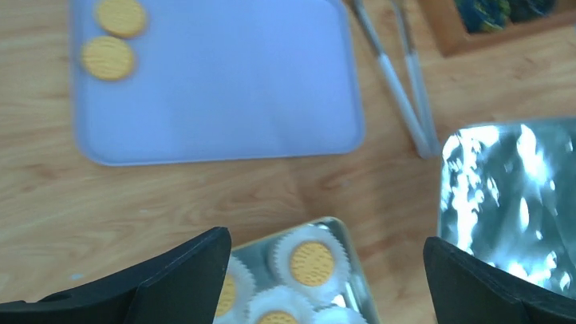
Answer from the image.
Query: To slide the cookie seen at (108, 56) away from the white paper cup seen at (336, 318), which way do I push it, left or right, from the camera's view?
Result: Left.
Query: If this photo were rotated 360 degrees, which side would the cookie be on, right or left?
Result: Left.
